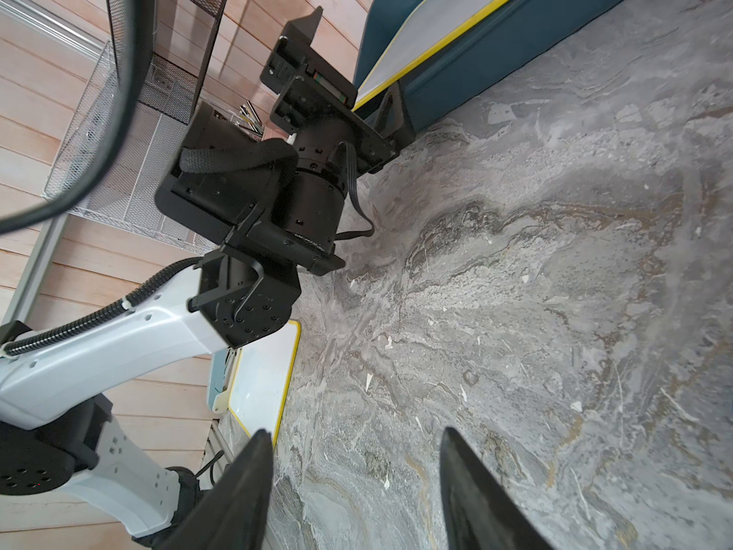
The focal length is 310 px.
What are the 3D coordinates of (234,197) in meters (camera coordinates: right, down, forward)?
(-0.087, -0.047, 0.198)

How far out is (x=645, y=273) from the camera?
188mm

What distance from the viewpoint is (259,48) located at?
605 millimetres

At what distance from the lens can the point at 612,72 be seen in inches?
9.16

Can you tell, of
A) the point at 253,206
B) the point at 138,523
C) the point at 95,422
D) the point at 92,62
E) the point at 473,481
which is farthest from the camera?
the point at 92,62

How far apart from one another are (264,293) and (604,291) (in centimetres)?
23.0

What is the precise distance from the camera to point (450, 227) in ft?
1.05

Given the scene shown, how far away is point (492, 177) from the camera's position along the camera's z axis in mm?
295

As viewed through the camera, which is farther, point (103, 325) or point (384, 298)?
point (384, 298)

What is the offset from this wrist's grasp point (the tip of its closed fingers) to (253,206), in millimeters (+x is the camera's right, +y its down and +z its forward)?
(-73, -92, 107)

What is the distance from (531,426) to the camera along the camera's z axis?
0.21 metres

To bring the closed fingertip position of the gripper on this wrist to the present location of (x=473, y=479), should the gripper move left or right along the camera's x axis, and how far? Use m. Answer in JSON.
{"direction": "right", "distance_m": 0.027}

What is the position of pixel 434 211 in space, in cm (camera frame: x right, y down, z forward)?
(7.4, -6.7, 34.6)

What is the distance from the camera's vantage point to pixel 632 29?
230 millimetres

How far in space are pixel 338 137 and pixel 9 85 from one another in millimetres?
802

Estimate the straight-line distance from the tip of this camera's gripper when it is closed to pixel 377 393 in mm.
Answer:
258

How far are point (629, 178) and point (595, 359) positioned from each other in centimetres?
11.2

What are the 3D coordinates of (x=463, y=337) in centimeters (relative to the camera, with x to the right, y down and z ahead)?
(8.5, 5.1, 27.4)

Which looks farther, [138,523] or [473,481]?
[138,523]

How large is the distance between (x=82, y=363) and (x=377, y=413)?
264 mm

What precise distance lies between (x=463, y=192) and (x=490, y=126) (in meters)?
0.07

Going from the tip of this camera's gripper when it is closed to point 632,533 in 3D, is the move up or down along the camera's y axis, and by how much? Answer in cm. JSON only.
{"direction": "down", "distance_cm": 7.5}

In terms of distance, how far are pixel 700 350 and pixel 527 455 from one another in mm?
110

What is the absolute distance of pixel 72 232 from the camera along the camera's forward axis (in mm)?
643

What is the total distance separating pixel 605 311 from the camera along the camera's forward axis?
19.9cm

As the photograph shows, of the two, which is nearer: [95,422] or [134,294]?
[134,294]

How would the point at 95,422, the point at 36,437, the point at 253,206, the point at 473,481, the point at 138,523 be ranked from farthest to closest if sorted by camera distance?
the point at 138,523
the point at 95,422
the point at 36,437
the point at 253,206
the point at 473,481
